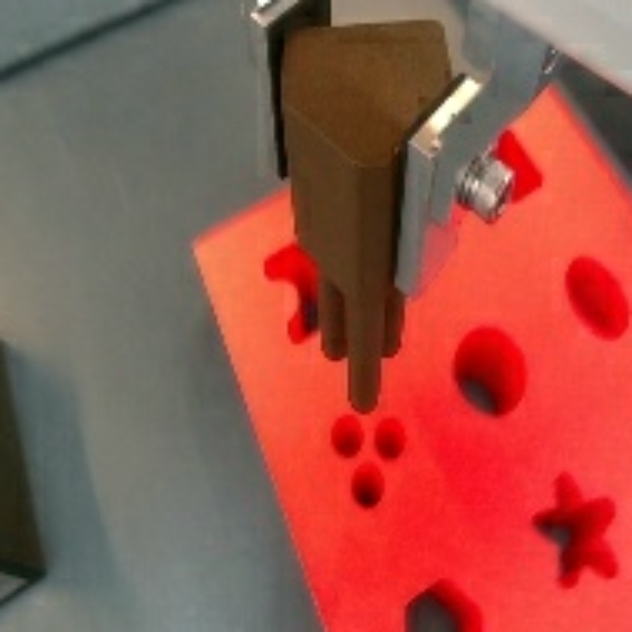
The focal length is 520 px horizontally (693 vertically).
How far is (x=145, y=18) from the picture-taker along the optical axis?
42.2 cm

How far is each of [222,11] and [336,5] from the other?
9.2 centimetres

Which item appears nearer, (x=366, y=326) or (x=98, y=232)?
(x=366, y=326)

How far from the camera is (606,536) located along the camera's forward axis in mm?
227

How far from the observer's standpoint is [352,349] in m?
0.17

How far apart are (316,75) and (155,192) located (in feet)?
0.88

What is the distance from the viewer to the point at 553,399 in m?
0.25

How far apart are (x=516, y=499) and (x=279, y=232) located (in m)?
0.16

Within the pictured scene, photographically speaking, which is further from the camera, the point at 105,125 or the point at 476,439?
the point at 105,125

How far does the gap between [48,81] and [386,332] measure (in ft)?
1.14

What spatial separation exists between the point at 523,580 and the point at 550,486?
1.37 inches

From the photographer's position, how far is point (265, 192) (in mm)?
359

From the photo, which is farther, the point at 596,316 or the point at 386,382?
the point at 596,316

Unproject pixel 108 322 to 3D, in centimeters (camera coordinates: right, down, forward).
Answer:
(-13.0, 0.3, 32.9)

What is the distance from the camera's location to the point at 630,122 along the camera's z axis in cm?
34.5

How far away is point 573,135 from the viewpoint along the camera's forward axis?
0.999 ft

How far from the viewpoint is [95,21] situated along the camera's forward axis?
413 millimetres

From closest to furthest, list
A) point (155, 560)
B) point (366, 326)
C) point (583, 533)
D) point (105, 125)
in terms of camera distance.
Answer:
point (366, 326)
point (583, 533)
point (155, 560)
point (105, 125)

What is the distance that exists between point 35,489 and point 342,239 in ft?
0.81

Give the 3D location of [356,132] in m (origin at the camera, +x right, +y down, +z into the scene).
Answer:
(0.009, -0.029, 0.110)

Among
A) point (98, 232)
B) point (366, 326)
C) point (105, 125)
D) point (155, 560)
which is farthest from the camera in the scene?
point (105, 125)

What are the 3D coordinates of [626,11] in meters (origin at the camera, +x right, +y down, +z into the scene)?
(0.038, -0.028, 0.062)

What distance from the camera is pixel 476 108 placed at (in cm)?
10.2
